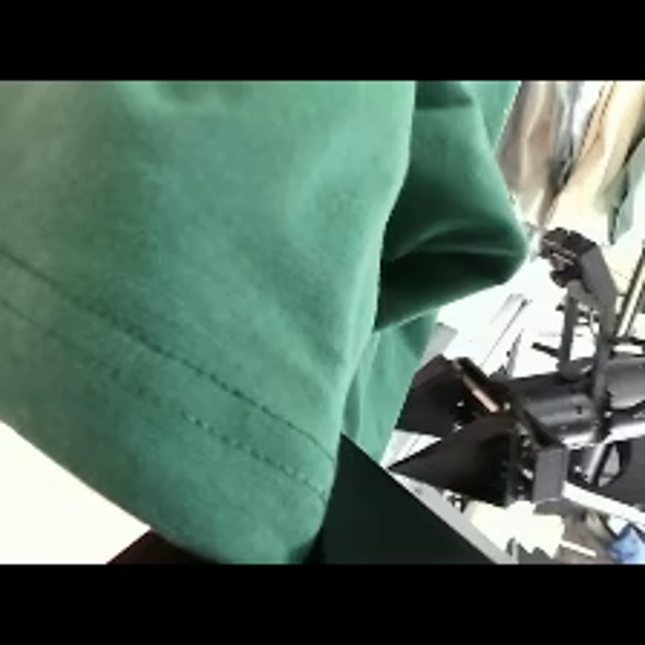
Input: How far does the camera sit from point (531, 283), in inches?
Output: 35.3 inches
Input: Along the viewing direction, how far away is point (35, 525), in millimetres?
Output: 279 millimetres
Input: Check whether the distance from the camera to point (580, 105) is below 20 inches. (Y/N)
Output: N
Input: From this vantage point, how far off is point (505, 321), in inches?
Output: 32.4 inches
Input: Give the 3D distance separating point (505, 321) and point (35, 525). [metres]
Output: 0.653 metres
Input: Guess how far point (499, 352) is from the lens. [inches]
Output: 30.8 inches
